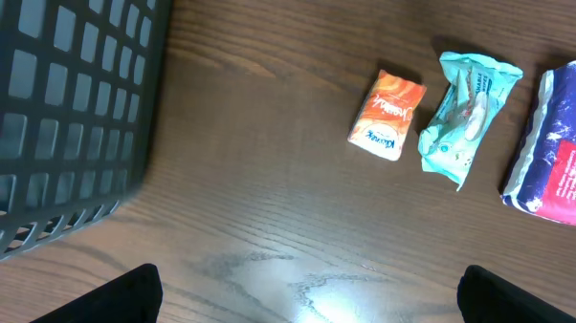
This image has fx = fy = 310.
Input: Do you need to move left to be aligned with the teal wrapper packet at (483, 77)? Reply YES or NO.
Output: NO
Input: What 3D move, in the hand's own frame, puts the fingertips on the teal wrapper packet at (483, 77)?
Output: The TCP reaches the teal wrapper packet at (483, 77) after a tool-frame translation of 6.1 inches right, 1.1 inches up and 8.3 inches forward.
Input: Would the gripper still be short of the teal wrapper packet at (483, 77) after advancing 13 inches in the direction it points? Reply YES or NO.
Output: NO
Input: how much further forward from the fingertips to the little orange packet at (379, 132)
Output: The approach depth from the fingertips to the little orange packet at (379, 132) is about 8.0 inches.
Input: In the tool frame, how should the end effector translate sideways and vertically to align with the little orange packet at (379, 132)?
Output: Aligning the claw with the little orange packet at (379, 132) in the gripper's own frame takes 2.6 inches right and 0.8 inches down.
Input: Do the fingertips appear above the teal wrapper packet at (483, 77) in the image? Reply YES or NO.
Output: NO.
